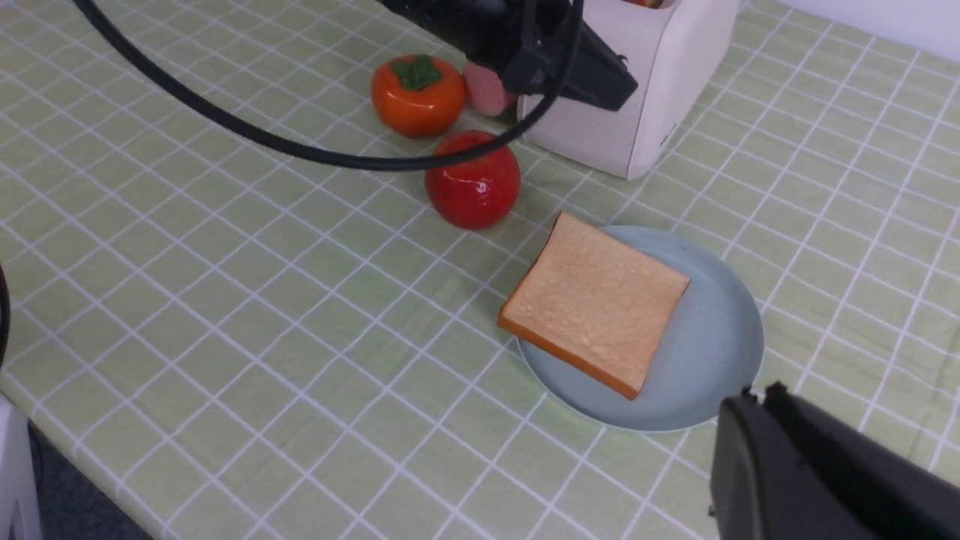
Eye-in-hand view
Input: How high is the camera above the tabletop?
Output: 445 millimetres
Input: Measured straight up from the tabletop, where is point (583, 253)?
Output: 45 millimetres
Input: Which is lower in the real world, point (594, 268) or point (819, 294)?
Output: point (819, 294)
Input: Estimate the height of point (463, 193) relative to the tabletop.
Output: 58 millimetres
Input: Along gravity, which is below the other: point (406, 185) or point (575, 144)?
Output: point (406, 185)
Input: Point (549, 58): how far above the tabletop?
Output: 234 millimetres
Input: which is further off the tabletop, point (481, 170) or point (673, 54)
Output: point (673, 54)
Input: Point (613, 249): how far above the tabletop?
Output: 45 millimetres
